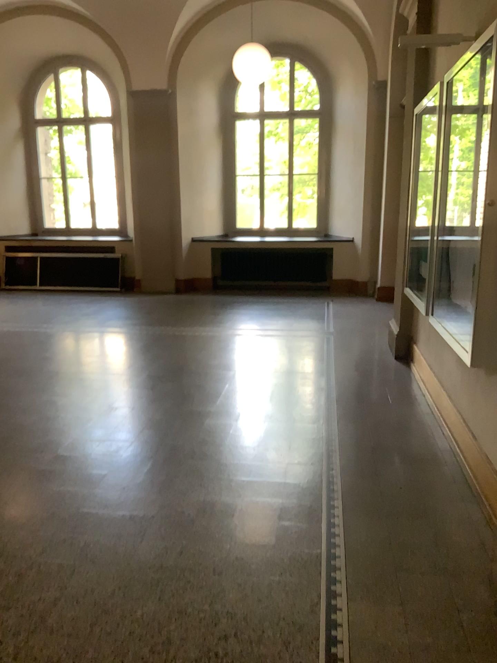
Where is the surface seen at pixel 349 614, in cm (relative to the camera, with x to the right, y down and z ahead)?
(37, 104, 201)

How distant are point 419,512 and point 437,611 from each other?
65 centimetres

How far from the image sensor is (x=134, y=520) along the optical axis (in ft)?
8.62

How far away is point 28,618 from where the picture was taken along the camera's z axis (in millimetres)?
2004

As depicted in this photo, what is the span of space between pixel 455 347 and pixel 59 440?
2428 mm

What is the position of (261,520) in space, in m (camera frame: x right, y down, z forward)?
(0.07, 0.92, 2.61)

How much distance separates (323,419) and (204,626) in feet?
6.65

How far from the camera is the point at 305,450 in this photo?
3334mm

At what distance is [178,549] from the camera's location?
2402mm

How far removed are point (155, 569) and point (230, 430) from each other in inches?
56.2

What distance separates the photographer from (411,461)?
317 centimetres

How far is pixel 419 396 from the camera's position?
424cm

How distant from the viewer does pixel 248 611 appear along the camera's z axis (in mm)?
2010

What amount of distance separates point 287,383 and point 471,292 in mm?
1849

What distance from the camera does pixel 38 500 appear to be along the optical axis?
2.80m

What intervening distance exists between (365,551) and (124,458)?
1.52m

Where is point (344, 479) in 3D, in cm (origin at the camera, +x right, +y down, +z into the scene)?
(52, 83, 298)

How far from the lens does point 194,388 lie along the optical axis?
443 cm
